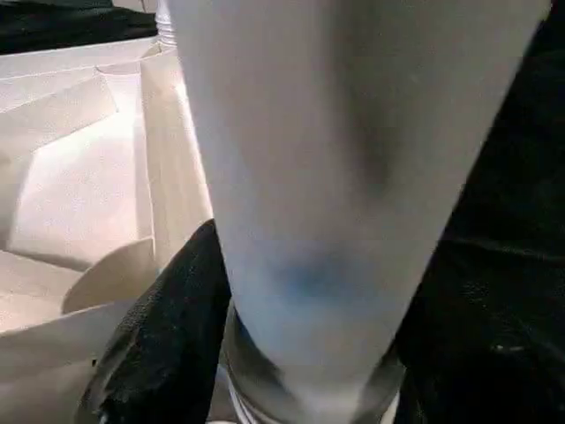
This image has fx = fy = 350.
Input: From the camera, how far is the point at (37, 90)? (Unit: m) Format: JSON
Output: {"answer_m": 0.315}
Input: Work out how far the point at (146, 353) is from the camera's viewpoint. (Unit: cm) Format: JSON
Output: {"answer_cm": 6.3}
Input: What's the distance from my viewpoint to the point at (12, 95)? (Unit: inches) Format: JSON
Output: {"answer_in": 12.0}
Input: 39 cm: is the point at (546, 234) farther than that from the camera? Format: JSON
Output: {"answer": false}
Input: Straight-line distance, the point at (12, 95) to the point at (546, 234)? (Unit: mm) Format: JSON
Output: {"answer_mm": 413}
